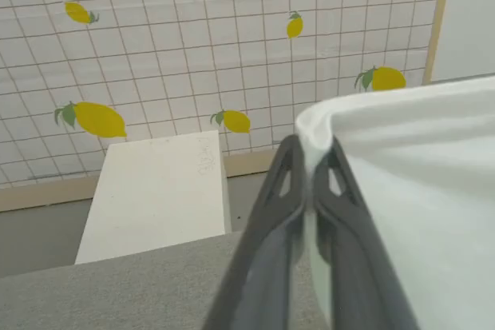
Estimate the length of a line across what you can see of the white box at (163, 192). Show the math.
Physical size ~ 23.6 cm
Edge pixels: (92, 204), (227, 182)
Size in the image = sqrt((227 - 92)**2 + (204 - 182)**2) = 137 px
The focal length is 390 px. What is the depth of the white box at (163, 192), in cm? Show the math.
Depth = focal length * physical size / size in the image = 390 * 23.6 / 137 = 67.2 cm
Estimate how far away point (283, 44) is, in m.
0.760
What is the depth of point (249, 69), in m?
0.776
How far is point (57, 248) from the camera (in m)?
0.775
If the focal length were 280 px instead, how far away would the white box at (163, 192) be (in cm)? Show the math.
Depth = focal length * physical size / size in the image = 280 * 23.6 / 137 = 48.2 cm
